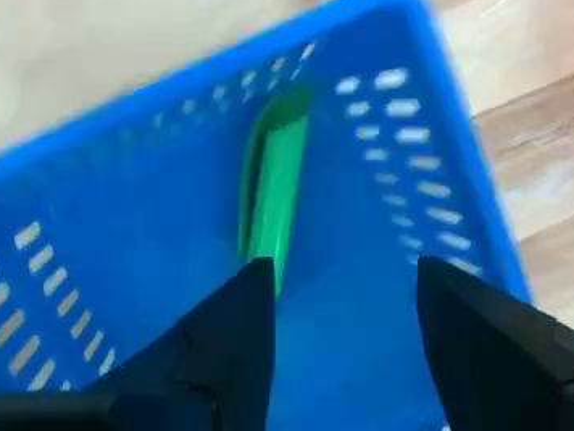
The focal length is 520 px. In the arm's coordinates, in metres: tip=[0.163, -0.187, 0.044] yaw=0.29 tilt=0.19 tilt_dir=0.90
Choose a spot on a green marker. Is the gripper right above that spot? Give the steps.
Green marker: at (276, 179)
Where the gripper would land: (296, 199)
Offset right in the image: about -0.008 m
Offset up in the image: about 0.010 m
Image right, in the arm's axes = (cos(yaw), sin(yaw)) = (cos(0.29), sin(0.29)) = (0.958, 0.286)
Image up, in the arm's axes = (-sin(yaw), cos(yaw)) = (-0.286, 0.958)
Move = offset right * image right + offset up * image up = -0.008 * (0.958, 0.286) + 0.010 * (-0.286, 0.958) = (-0.011, 0.007) m
Target = tip + move = (0.163, -0.187) + (-0.011, 0.007) = (0.152, -0.180) m
Distance to move = sqrt((-0.011)^2 + 0.007^2) = 0.013 m
Lined up (within 0.02 m)? 0.013 < 0.02, so yes
